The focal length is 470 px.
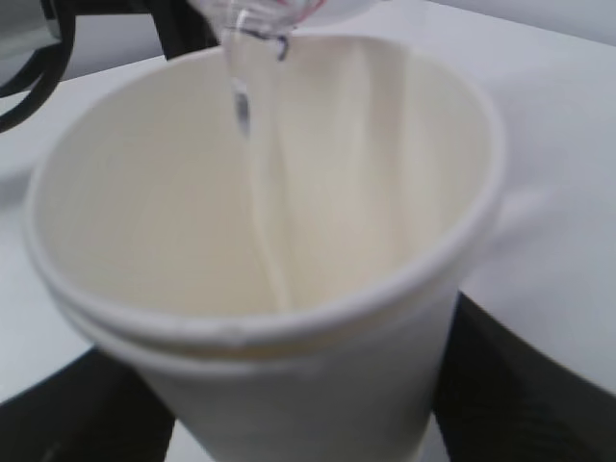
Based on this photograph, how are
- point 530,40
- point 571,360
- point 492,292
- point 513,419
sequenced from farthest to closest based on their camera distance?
point 530,40
point 492,292
point 571,360
point 513,419

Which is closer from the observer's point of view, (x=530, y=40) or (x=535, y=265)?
(x=535, y=265)

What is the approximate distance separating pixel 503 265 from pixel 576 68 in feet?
0.824

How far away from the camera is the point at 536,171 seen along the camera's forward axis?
0.286 m

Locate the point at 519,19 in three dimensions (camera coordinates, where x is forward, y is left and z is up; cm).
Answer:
(51.5, -22.6, 21.0)

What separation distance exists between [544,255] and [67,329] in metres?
0.239

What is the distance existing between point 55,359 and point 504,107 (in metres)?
0.334

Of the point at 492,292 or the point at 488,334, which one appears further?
the point at 492,292

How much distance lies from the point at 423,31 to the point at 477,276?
38.5 centimetres

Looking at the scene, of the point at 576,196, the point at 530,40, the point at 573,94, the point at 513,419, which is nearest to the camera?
the point at 513,419

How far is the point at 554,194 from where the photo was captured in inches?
10.46

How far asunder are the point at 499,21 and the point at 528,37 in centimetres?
6.2

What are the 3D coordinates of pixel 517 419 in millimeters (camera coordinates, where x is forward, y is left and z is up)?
(73, -32, -32)

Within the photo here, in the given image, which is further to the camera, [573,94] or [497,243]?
[573,94]

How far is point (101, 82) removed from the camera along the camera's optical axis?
0.569 m

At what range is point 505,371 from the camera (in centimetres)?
7.6

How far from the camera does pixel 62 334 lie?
0.240 m

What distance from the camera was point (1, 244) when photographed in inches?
12.52

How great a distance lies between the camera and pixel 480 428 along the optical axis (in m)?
0.085

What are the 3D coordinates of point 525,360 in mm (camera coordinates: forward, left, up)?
(76, -34, -24)

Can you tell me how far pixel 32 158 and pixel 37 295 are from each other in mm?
205

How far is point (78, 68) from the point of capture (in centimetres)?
62.3

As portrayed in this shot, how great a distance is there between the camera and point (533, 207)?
26.0 cm
